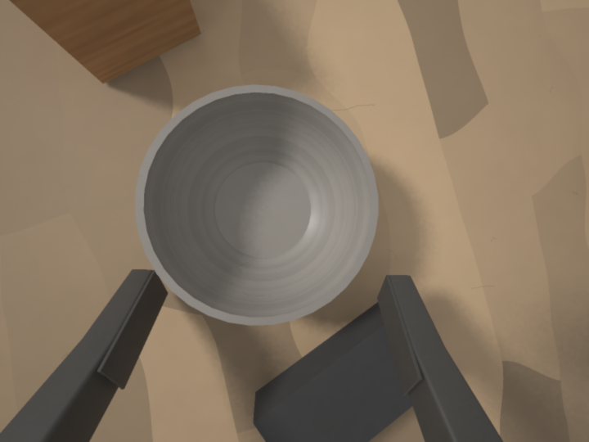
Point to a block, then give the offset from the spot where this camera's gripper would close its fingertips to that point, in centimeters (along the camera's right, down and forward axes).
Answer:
(335,389), offset (2.8, 4.6, 0.0)

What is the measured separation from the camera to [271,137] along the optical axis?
118 millimetres

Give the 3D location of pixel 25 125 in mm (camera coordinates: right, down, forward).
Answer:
(-127, -45, 119)

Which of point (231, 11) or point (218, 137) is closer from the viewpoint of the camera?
point (218, 137)

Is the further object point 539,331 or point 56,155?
point 539,331

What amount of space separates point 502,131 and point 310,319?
15.3cm

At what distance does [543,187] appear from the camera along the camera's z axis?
147mm

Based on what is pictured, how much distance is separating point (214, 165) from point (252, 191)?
0.021 m

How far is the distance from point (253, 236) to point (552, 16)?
0.221 m

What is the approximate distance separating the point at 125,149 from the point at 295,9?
4.53 inches

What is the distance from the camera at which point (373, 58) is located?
13.8 centimetres

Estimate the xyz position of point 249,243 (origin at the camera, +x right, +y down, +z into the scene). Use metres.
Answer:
(-0.022, 0.011, 0.124)

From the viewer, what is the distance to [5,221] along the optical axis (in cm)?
11.6

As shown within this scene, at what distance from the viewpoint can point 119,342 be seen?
0.082 metres

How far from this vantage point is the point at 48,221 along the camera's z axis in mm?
118

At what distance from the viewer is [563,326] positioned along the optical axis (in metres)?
0.144

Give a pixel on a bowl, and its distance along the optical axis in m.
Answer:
[256,205], 0.125 m

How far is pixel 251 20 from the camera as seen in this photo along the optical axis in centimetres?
13.2
